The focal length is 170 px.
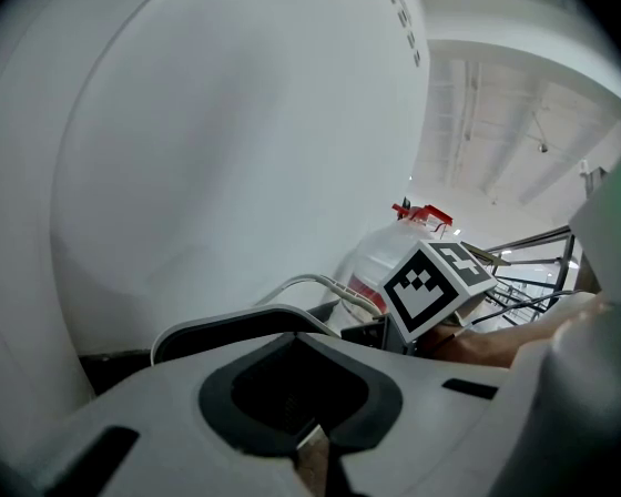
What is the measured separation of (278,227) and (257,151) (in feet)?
0.436

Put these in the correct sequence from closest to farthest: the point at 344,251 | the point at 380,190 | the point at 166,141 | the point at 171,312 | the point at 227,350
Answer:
the point at 227,350 → the point at 166,141 → the point at 171,312 → the point at 344,251 → the point at 380,190

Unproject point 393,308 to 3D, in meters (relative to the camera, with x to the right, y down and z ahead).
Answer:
(0.076, 0.055, 0.143)

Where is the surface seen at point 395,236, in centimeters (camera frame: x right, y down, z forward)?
(24.2, -3.3, 45.7)

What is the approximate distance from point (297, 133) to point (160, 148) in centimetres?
20.5

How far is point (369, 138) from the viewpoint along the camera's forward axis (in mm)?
427

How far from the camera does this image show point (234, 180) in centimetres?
20.1

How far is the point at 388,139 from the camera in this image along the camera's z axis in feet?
1.728

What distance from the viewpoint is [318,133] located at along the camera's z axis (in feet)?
0.925

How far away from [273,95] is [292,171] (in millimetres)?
122

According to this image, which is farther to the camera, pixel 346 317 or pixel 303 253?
pixel 346 317

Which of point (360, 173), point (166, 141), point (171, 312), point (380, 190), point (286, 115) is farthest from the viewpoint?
point (380, 190)

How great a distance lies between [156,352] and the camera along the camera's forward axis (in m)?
0.115

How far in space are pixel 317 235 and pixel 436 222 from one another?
384 mm

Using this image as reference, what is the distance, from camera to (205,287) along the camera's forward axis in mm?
220

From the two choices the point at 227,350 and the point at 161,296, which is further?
the point at 161,296

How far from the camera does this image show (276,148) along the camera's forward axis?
230 millimetres

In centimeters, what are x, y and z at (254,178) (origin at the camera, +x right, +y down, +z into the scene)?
(-7.9, -10.2, 22.2)

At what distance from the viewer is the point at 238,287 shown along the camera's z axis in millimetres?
273

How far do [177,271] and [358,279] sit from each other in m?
0.448

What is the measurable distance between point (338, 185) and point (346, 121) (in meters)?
0.151

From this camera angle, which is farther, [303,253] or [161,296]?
[303,253]

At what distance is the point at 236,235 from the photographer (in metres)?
0.235
